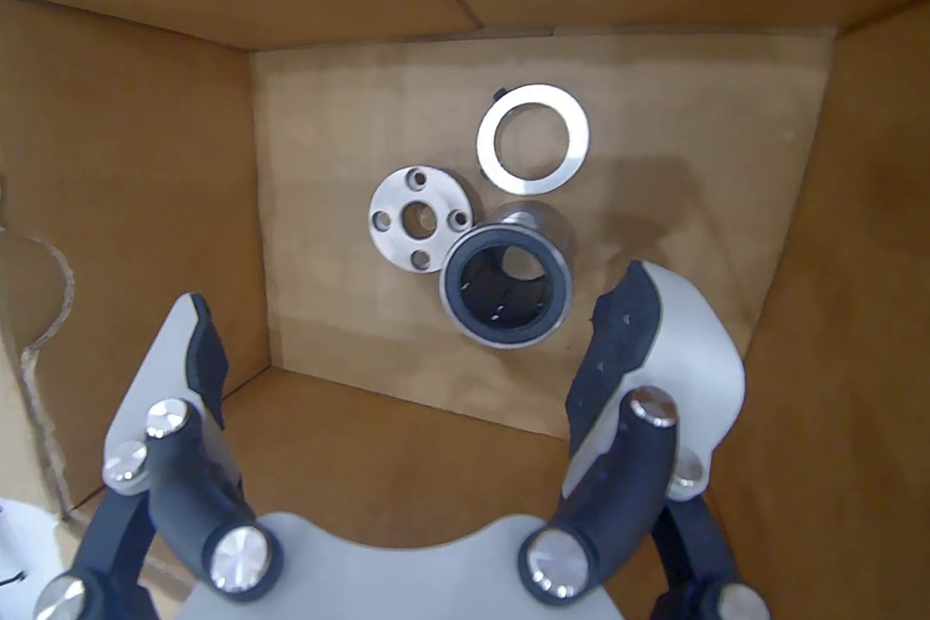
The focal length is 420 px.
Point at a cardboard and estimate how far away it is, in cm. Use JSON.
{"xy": [700, 126], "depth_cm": 17.3}
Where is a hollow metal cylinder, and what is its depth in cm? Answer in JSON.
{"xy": [506, 289], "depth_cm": 18.7}
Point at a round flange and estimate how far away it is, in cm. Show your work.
Pixel: (420, 208)
Edges: (386, 257), (449, 174)
Size in the image = sqrt((449 - 386)^2 + (257 - 174)^2) = 104 px
Actual size ≈ 5.8 cm
Distance = focal length * actual size / size in the image = 420 * 5.8 / 104 = 23.4 cm
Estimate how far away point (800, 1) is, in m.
0.120
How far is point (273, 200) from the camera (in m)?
0.281
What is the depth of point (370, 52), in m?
0.226
